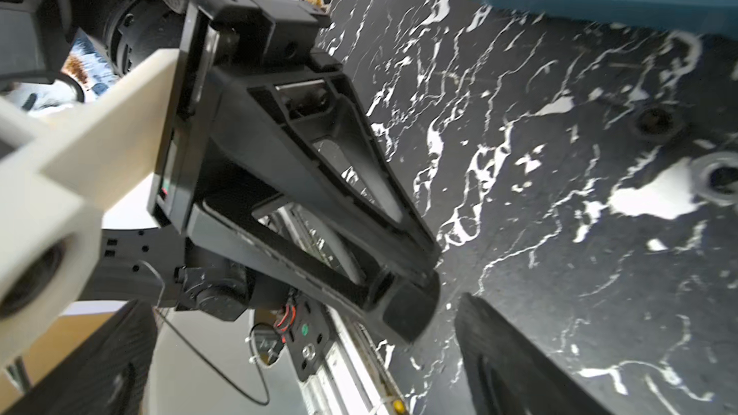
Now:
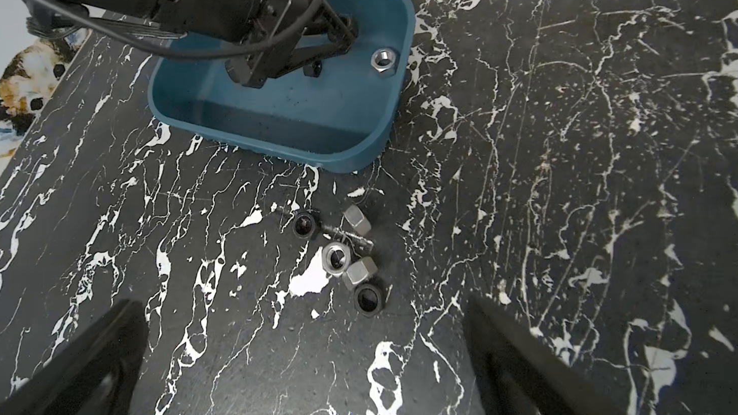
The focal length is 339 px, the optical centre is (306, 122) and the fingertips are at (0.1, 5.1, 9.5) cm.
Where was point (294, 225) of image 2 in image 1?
[634, 120]
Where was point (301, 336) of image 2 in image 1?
[625, 265]
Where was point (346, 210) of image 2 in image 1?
out of view
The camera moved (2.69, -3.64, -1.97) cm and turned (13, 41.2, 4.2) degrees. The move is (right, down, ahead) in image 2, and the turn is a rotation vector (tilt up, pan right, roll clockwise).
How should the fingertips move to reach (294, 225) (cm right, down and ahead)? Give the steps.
Match in image 1: (634, 120)
Lens distortion: small, but non-square pixels can throw off triangulation
Depth ≈ 29.0 cm
Right of the camera ≈ -1.0 cm
Down from the camera ≈ 8.2 cm
Offset = (right, down, depth) − fingertips = (-1.0, 8.2, 29.0) − (0.1, 5.1, 9.5) = (-1.1, 3.1, 19.5) cm
Between the fingers? no
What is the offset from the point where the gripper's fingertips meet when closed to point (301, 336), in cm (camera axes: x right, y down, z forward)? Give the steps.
Match in image 1: (625, 265)
Lens distortion: small, but non-square pixels can throw off triangulation
Depth ≈ 26.3 cm
Right of the camera ≈ -0.3 cm
Down from the camera ≈ 15.5 cm
Offset = (right, down, depth) − fingertips = (-0.3, 15.5, 26.3) − (0.1, 5.1, 9.5) = (-0.4, 10.4, 16.8) cm
Between the fingers? no
